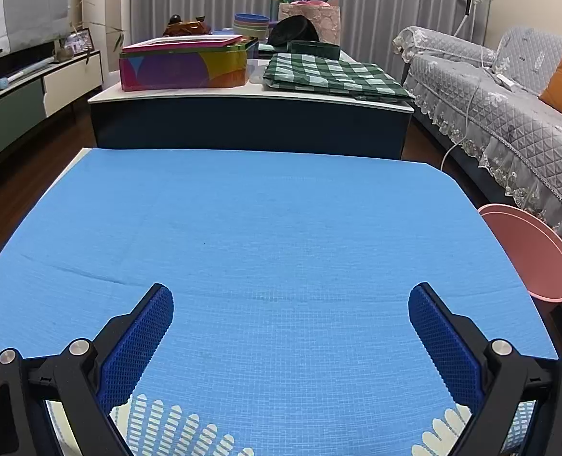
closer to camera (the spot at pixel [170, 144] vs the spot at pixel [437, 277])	the spot at pixel [437, 277]
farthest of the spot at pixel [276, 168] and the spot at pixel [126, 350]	the spot at pixel [276, 168]
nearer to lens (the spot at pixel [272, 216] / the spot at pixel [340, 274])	the spot at pixel [340, 274]
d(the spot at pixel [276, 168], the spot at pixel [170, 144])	20.1 centimeters
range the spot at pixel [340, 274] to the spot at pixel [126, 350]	24.9 centimeters
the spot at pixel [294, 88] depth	44.6 centimeters
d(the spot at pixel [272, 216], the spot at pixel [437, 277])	21.1 centimeters
